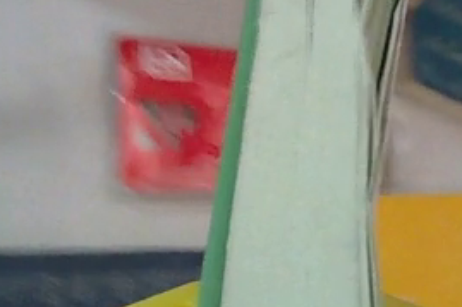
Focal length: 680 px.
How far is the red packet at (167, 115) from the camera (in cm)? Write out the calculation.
Real span ~ 7.7 cm
Edges: (160, 191), (175, 41)
Span in the image = sqrt((175 - 160)**2 + (191 - 41)**2) = 151 px
Depth = focal length * real span / span in the image = 680 * 7.7 / 151 = 34.7 cm
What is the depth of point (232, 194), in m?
0.060
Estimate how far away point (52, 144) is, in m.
0.300
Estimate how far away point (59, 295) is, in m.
0.266
